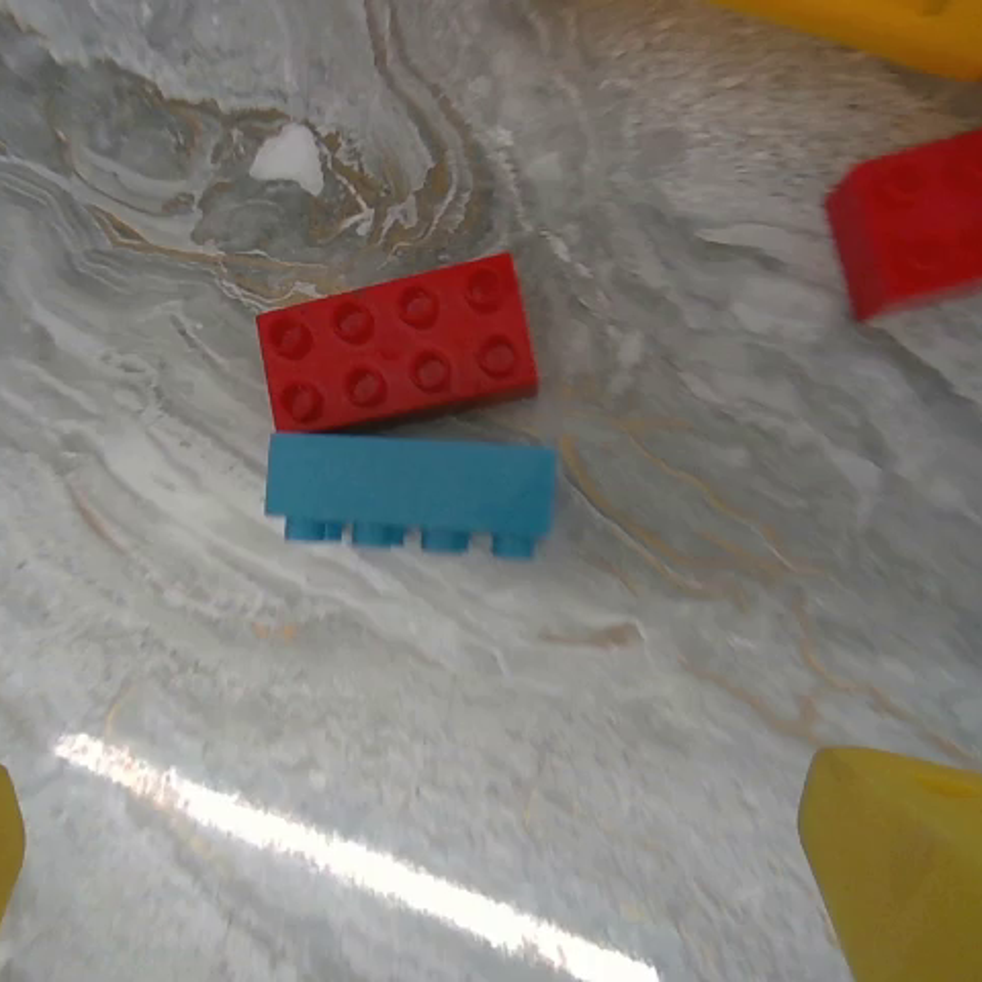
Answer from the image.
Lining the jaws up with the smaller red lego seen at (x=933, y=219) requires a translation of 4.5 inches to the right and 2.1 inches up.
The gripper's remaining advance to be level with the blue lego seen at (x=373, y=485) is 3.6 inches.
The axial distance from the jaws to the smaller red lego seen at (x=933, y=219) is 4.3 inches.
